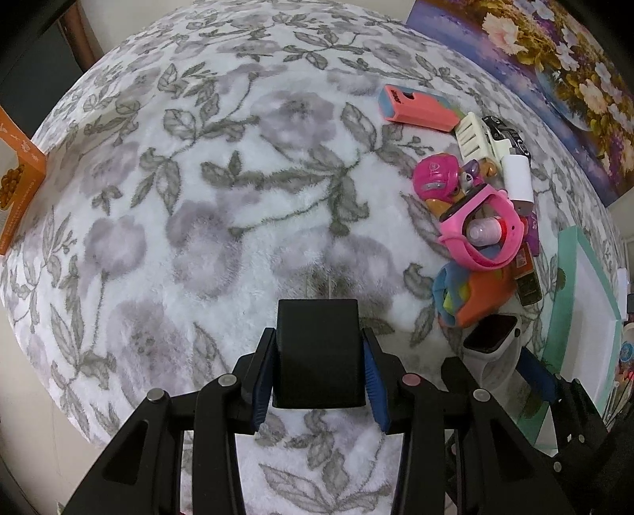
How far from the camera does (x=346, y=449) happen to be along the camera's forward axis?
119 millimetres

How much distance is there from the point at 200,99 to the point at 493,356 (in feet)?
0.94

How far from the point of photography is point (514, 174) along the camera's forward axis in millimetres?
134

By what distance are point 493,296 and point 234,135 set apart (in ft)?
0.68

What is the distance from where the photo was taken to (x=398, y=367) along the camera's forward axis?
0.271ft

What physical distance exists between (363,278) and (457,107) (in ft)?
0.68

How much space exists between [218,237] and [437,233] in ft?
0.46

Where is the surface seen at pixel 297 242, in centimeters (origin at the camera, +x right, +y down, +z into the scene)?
(-1.1, -1.7, 13.9)

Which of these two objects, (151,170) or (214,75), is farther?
(214,75)

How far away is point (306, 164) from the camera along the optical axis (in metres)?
0.15

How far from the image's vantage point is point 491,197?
0.391 feet

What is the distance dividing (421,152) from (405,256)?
0.299 ft

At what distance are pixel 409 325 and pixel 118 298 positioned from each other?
7.41 inches

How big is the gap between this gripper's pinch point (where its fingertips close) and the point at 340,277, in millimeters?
35

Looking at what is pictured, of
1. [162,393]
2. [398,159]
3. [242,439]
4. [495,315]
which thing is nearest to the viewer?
[162,393]

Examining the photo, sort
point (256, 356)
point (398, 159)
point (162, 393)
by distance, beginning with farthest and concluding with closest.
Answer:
point (398, 159) → point (256, 356) → point (162, 393)

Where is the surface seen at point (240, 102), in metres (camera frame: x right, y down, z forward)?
(-0.061, -0.137, 0.155)

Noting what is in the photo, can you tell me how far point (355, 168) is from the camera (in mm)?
152

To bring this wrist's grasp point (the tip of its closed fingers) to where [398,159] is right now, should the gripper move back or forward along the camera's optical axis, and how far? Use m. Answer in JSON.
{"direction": "forward", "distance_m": 0.028}

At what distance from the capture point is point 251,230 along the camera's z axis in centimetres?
13.7

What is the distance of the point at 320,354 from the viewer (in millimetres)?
100

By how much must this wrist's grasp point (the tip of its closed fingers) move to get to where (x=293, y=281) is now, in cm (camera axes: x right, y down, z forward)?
(-1.2, -3.0, 0.4)

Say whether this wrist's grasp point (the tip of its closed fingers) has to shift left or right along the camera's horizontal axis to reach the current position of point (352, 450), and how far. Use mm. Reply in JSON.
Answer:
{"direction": "right", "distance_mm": 23}

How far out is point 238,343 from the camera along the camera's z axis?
0.13 meters

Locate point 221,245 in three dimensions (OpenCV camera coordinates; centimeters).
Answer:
(-5.5, -1.6, 13.4)

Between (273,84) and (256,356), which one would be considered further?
(273,84)

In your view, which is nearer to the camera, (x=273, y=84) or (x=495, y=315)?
(x=495, y=315)
